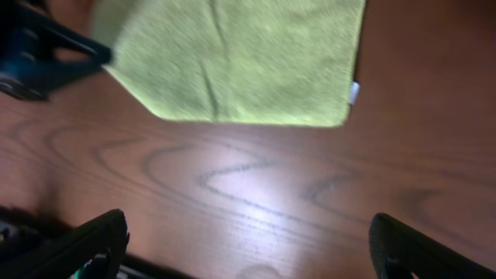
What advance is still needed to bring the fingertips level with the green cloth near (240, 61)?

0.222m

Alignment to the green cloth, two components please: lateral and vertical.

0.007m to the left, 0.032m up

